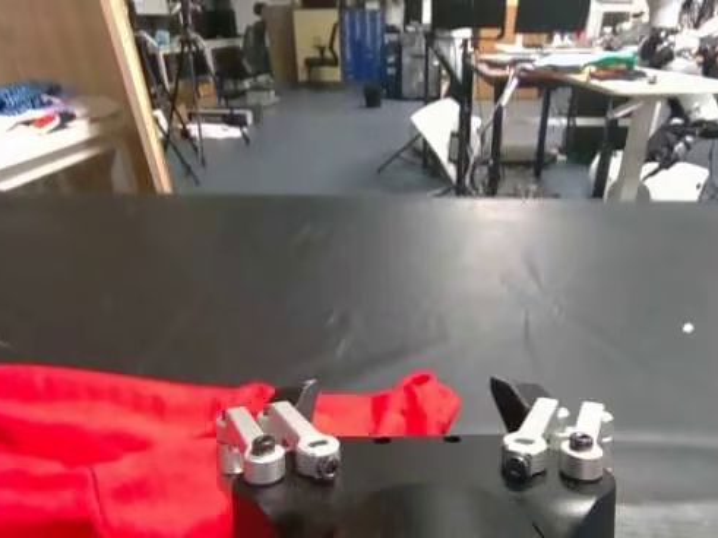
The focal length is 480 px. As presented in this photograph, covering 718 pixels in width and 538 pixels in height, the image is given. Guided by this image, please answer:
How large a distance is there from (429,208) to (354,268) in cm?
15.1

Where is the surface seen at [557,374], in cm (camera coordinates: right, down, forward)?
(12.0, 6.4, 28.1)

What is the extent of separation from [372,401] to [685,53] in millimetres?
2430

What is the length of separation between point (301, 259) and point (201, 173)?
10.926ft

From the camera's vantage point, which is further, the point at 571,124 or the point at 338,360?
the point at 571,124

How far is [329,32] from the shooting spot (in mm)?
6783

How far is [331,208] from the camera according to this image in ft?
1.755

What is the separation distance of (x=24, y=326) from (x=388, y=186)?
283.3 cm

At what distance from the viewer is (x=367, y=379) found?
28.7 cm

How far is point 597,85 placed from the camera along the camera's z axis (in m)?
1.311

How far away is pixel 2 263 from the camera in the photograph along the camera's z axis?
44.8 cm

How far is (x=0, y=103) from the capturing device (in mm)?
931

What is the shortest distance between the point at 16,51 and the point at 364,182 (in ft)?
6.827

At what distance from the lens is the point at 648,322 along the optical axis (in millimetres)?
322

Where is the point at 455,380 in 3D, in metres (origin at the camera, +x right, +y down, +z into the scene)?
(0.057, 0.066, 0.282)

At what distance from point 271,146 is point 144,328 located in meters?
3.924

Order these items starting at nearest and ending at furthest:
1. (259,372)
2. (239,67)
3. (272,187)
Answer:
(259,372)
(272,187)
(239,67)

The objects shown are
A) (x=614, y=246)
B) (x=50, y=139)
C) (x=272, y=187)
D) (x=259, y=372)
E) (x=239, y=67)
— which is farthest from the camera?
(x=239, y=67)

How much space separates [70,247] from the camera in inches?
18.66

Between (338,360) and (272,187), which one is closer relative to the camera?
(338,360)

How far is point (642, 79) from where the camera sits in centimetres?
134.6

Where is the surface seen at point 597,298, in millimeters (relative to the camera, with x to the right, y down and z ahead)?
(179, 22, 351)

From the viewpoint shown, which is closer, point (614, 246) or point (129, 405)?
point (129, 405)
